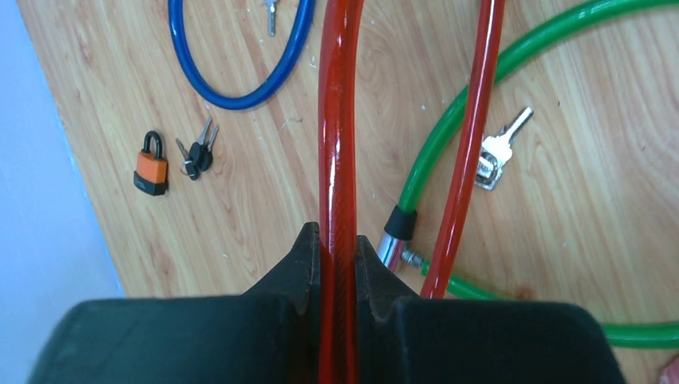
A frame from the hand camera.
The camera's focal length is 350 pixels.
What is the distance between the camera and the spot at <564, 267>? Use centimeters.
21.0
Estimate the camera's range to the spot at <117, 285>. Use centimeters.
55.7
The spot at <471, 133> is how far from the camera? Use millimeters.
206
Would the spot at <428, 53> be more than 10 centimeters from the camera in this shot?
Yes.
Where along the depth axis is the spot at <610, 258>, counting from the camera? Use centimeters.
19.6
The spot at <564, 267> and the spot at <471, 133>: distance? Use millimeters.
101
